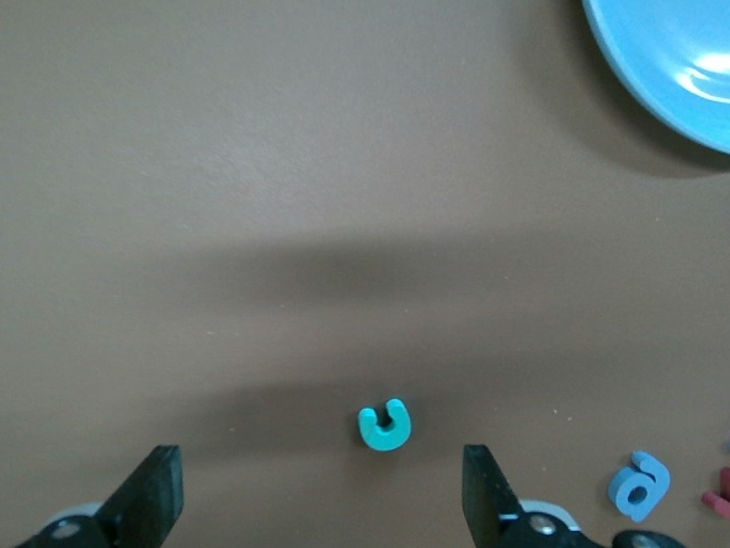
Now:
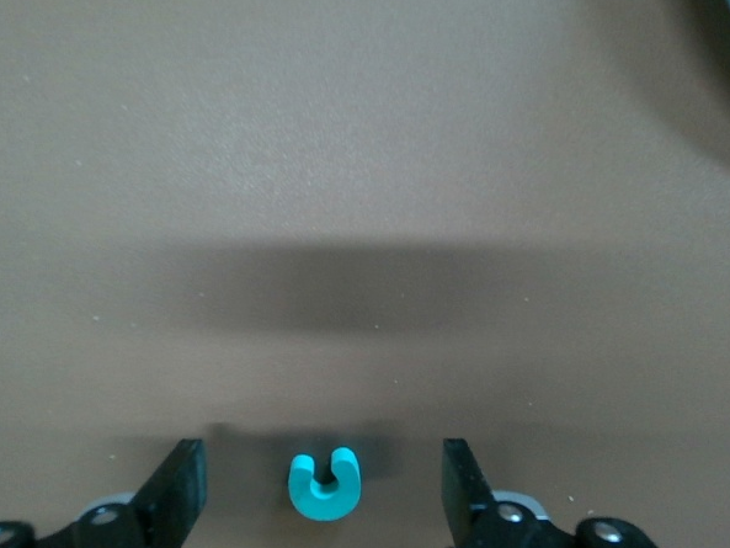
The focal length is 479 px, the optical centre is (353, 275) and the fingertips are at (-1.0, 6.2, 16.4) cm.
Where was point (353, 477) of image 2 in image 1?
[404, 416]
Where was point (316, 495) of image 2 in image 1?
[380, 433]
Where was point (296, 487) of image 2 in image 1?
[364, 429]
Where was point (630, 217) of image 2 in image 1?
[571, 210]
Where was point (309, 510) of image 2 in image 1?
[376, 443]
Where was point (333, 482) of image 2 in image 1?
[391, 423]
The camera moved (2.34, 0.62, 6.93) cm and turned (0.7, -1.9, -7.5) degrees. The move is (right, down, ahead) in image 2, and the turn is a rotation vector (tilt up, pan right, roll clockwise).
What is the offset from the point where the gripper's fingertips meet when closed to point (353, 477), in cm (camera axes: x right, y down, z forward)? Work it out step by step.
Match in image 1: (404, 416)
Lens distortion: small
With the camera's turn undone = (404, 416) rotated by (-0.7, 1.9, 7.5) degrees = (401, 429)
Disparity in x = 401 − 353 = 48 px
Pixels from centre = 401 − 353 = 48 px
Depth = (focal length × move right − pixels from centre × move ahead) / disparity = (479 × 2.34 − 48 × 6.93) / 48 = (1120.86 − 332.64) / 48 = 788.22 / 48 = 16.4 cm
Right of the camera = (x − centre x) × depth / focal length = (353 − 353) × 16.4 / 479 = 0.0 cm
Down from the camera = (y − centre y) × depth / focal length = (477 − 275) × 16.4 / 479 = 6.9 cm
Offset = (right, down, depth) − fingertips = (0.0, 6.9, 16.4) − (-1.0, 6.2, 16.4) = (1.0, 0.7, 0.0) cm
Between the fingers? yes
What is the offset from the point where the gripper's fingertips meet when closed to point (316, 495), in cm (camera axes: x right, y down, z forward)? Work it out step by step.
Match in image 1: (380, 433)
Lens distortion: small
With the camera's turn undone = (380, 433) rotated by (-0.7, 1.9, 7.5) degrees = (375, 443)
Disparity in x = 375 − 316 = 59 px
Pixels from centre = 375 − 353 = 22 px
Depth = (focal length × move right − pixels from centre × move ahead) / disparity = (479 × 2.34 − 22 × 6.93) / 59 = (1120.86 − 152.46) / 59 = 968.4 / 59 = 16.4 cm
Right of the camera = (x − centre x) × depth / focal length = (316 − 353) × 16.4 / 479 = -1.3 cm
Down from the camera = (y − centre y) × depth / focal length = (495 − 275) × 16.4 / 479 = 7.5 cm
Offset = (right, down, depth) − fingertips = (-1.3, 7.5, 16.4) − (-1.0, 6.2, 16.4) = (-0.3, 1.3, 0.0) cm
Between the fingers? maybe
